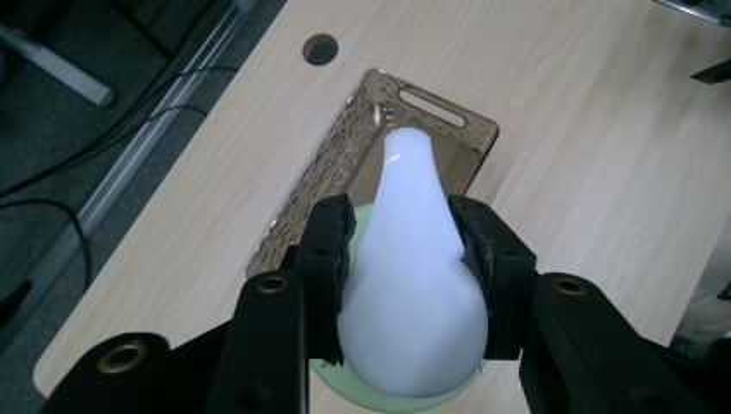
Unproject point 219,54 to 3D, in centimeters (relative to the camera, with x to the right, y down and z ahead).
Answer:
(-49.6, -52.0, 126.7)

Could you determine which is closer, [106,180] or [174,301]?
[174,301]

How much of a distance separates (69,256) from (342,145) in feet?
3.918

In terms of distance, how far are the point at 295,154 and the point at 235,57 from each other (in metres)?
0.959

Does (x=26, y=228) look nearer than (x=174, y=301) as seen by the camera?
No

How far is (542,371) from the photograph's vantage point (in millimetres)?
70

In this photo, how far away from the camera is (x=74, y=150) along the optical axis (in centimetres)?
125.6

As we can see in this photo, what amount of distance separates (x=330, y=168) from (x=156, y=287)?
0.863 ft

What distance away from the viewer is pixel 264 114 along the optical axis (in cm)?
49.6

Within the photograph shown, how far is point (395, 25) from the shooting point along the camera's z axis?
0.501 m

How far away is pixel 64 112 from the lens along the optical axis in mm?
1293

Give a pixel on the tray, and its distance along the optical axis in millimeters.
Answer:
[345,163], 465 millimeters

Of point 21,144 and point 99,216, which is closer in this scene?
point 99,216

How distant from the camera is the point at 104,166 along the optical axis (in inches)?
48.40

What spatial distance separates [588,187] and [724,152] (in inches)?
6.05

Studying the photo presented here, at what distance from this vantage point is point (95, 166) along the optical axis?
123.3cm

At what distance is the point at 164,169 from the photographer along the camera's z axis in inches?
47.40

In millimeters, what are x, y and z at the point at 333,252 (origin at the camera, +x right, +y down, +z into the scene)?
(-7, 10, 79)
